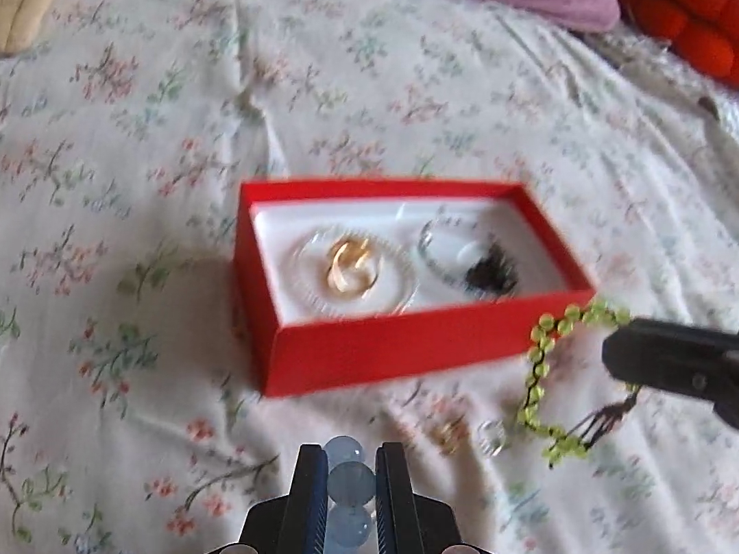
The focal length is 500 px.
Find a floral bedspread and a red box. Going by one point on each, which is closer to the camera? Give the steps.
Floral bedspread: pixel (35, 408), depth ≈ 19.9 cm
Red box: pixel (328, 352), depth ≈ 21.9 cm
Comparison: 19.9 < 21.9
Answer: floral bedspread
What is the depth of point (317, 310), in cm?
23.1
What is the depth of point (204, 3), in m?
0.386
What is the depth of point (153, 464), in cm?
20.0
